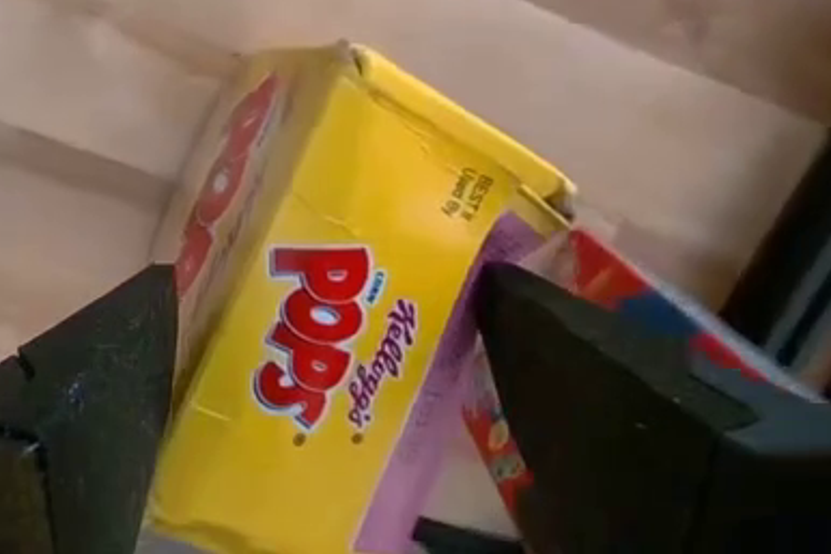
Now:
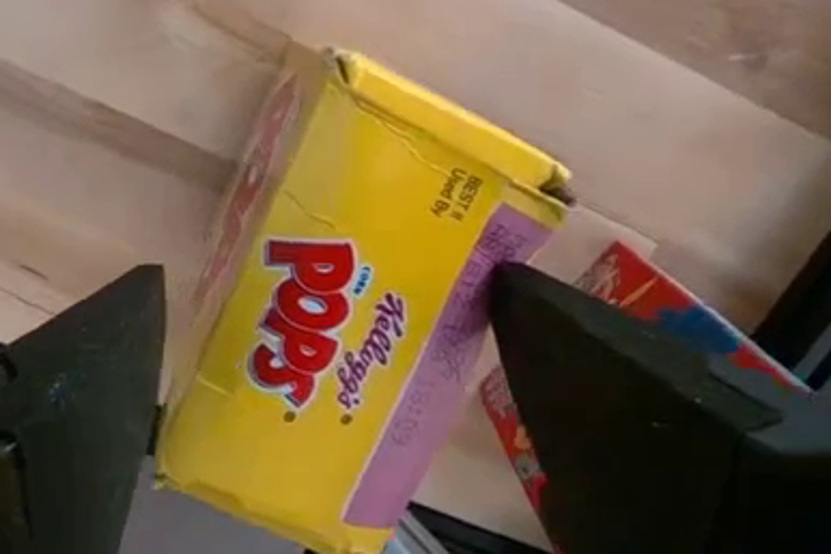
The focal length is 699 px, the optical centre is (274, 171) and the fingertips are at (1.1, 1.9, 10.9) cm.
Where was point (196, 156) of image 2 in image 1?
[136, 178]
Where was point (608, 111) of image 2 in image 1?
[554, 93]
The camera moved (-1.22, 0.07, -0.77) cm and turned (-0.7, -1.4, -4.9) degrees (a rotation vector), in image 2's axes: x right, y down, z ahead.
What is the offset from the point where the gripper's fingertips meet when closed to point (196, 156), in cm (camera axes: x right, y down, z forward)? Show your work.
Match in image 1: (136, 178)
Lens distortion: small
Without the rotation = (136, 178) rotated by (0.7, 1.4, 4.9) degrees = (154, 158)
Shift in x = 154 − 196 = -42 px
Pixels from centre = 154 − 274 = -120 px
Depth = (focal length × move right − pixels from centre × move ahead) ÷ shift = (699 × (-1.22) − (-120) × (-0.77)) ÷ (-42) = (-852.78 − 92.4) ÷ (-42) = -945.18 ÷ (-42) = 22.5 cm
Right of the camera = (x − centre x) × depth ÷ focal length = (196 − 274) × 22.5 ÷ 699 = -2.5 cm
Down from the camera = (y − centre y) × depth ÷ focal length = (156 − 171) × 22.5 ÷ 699 = -0.5 cm
Offset = (right, down, depth) − fingertips = (-2.5, -0.5, 22.5) − (1.1, 1.9, 10.9) = (-3.6, -2.4, 11.6) cm
Between the fingers? no
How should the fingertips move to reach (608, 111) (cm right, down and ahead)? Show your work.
Match in image 1: (554, 93)
Lens distortion: small
Without the rotation = (554, 93) rotated by (0.7, 1.4, 4.9) degrees = (580, 109)
Shift in x = 580 − 608 = -28 px
Pixels from centre = 580 − 274 = 306 px
Depth = (focal length × move right − pixels from centre × move ahead) ÷ shift = (699 × (-1.22) − 306 × (-0.77)) ÷ (-28) = (-852.78 − (-235.62)) ÷ (-28) = -617.16 ÷ (-28) = 22.0 cm
Right of the camera = (x − centre x) × depth ÷ focal length = (608 − 274) × 22.0 ÷ 699 = 10.5 cm
Down from the camera = (y − centre y) × depth ÷ focal length = (111 − 171) × 22.0 ÷ 699 = -1.9 cm
Offset = (right, down, depth) − fingertips = (10.5, -1.9, 22.0) − (1.1, 1.9, 10.9) = (9.4, -3.8, 11.1) cm
Between the fingers? no
